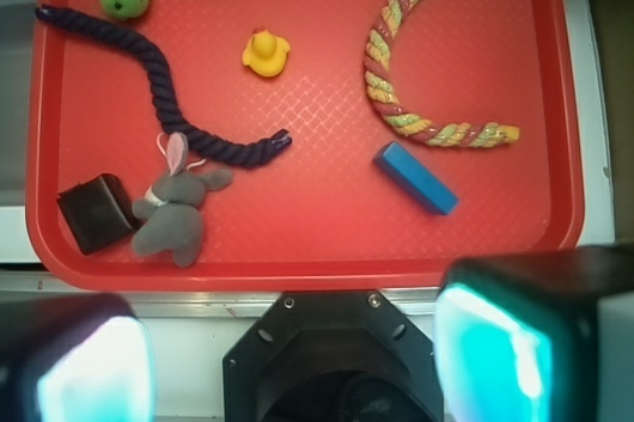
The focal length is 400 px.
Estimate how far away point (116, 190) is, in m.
0.271
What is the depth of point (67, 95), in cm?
29.1
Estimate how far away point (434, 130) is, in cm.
28.4
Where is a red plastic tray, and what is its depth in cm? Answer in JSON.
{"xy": [305, 243], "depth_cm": 28.9}
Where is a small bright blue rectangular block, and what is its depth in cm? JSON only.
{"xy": [415, 177], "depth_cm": 27.2}
